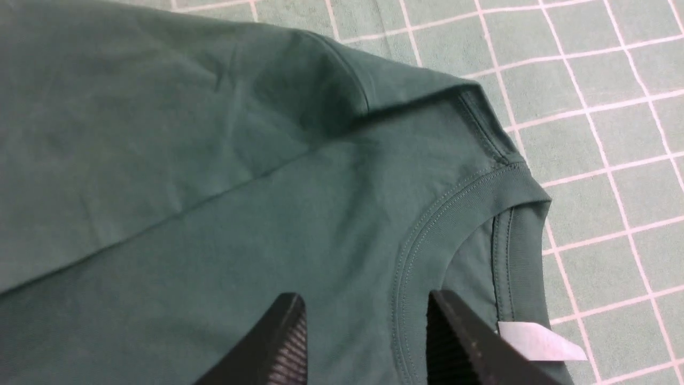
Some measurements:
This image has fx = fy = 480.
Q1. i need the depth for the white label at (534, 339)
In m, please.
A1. 0.272 m

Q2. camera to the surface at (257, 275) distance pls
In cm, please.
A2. 27.5 cm

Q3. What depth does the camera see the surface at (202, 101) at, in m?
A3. 0.293 m

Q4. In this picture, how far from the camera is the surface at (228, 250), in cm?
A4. 27.6 cm

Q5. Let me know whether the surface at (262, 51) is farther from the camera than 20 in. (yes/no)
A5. no

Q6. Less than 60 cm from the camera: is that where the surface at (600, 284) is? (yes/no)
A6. yes

